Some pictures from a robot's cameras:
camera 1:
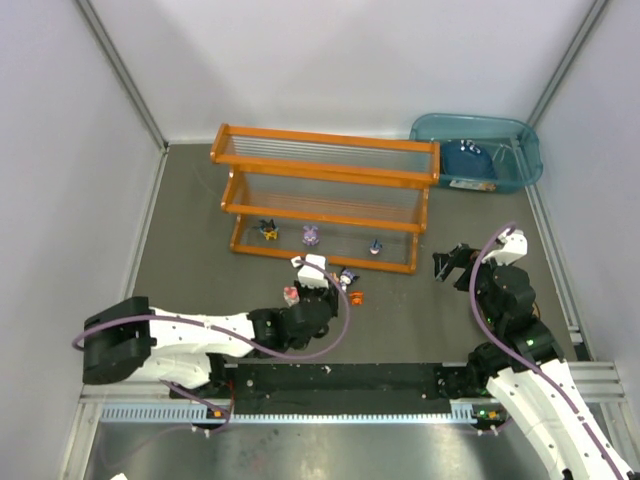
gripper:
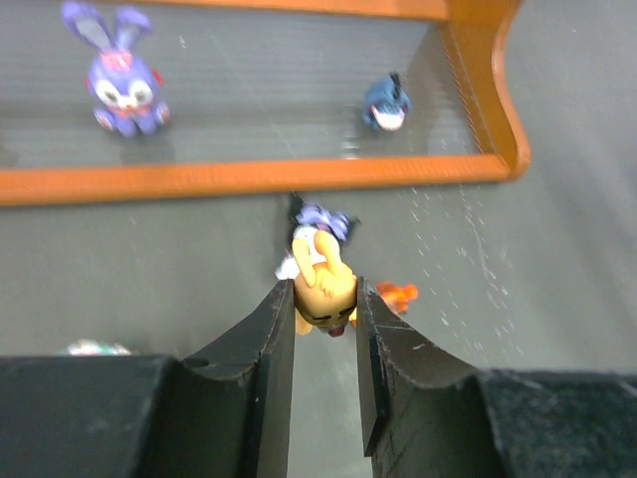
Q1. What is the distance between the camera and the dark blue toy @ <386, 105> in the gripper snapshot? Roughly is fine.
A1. The z-distance from the camera to the dark blue toy @ <386, 105> in the gripper snapshot is 11 inches.

